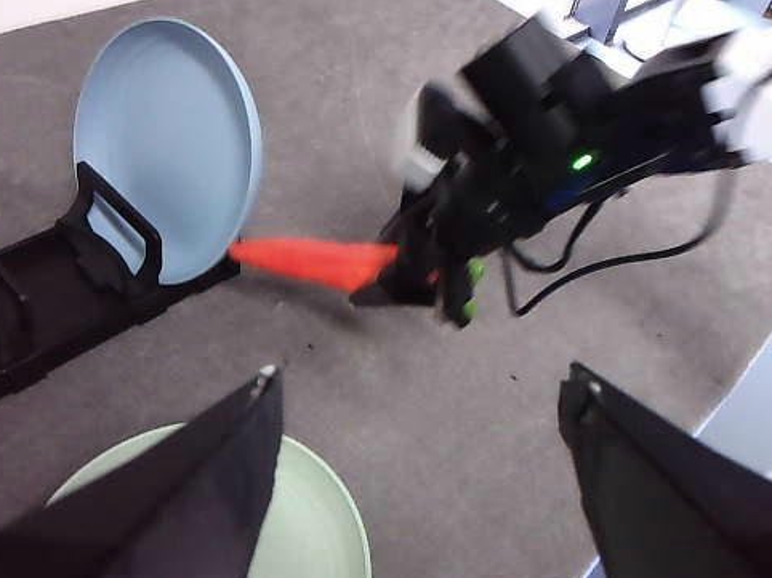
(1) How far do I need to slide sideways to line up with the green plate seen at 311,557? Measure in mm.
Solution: left by 72 mm
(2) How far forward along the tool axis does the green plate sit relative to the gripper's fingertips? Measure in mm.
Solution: 254 mm
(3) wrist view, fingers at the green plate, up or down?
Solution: down
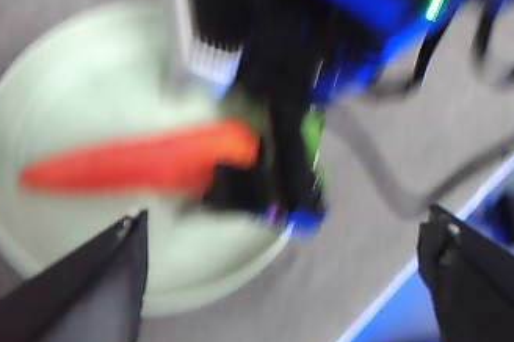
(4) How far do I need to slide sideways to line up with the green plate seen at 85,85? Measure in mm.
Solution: left by 132 mm
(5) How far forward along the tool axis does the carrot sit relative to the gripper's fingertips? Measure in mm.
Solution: 272 mm
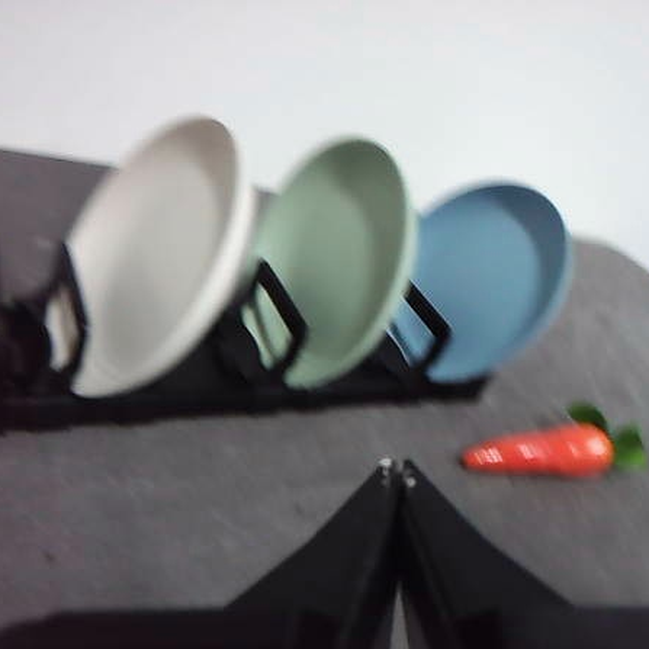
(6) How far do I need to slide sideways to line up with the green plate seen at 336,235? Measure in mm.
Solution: left by 52 mm
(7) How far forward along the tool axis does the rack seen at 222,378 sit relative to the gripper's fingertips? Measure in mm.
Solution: 365 mm
